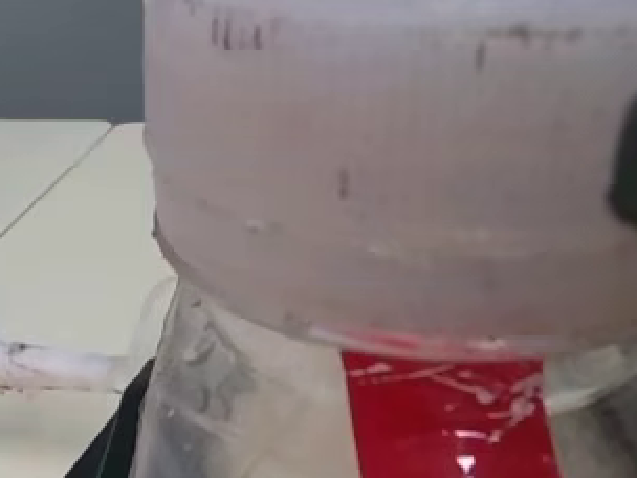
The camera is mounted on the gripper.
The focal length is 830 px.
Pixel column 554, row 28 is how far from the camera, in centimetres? Roughly 6.1 cm.
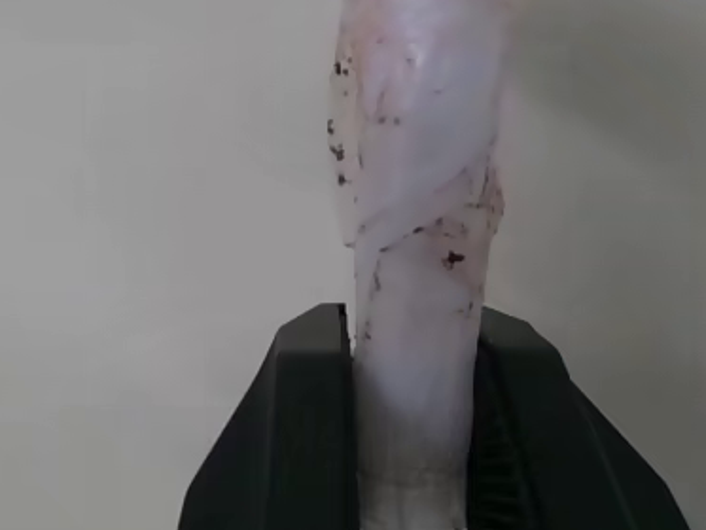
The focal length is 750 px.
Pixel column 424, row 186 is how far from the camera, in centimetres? Roughly 6.7 cm.
